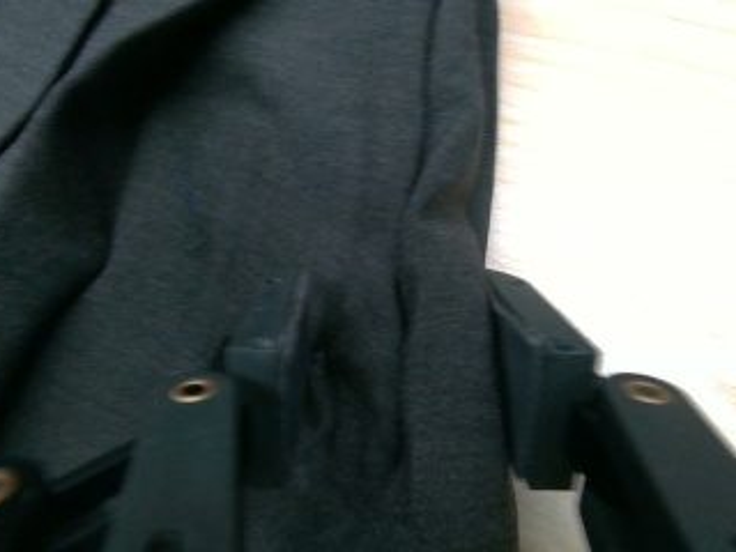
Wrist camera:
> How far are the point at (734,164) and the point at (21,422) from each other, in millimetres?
170 millimetres
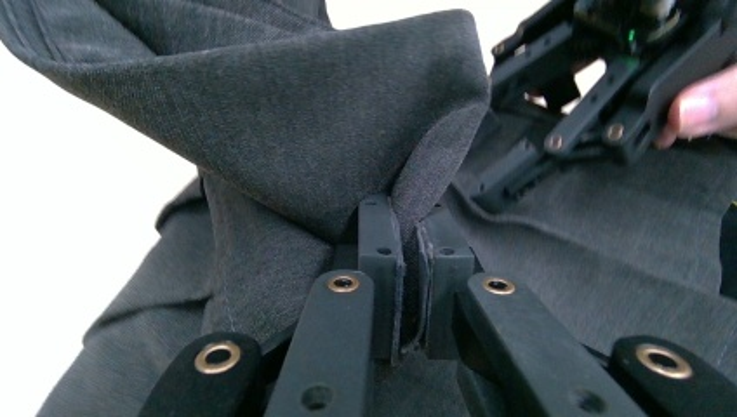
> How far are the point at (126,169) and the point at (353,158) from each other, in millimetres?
147 millimetres
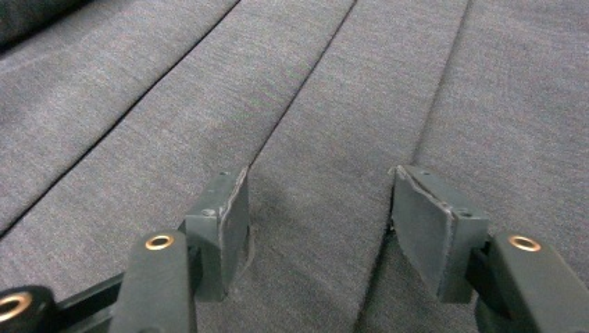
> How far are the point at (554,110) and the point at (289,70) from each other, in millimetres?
109 millimetres
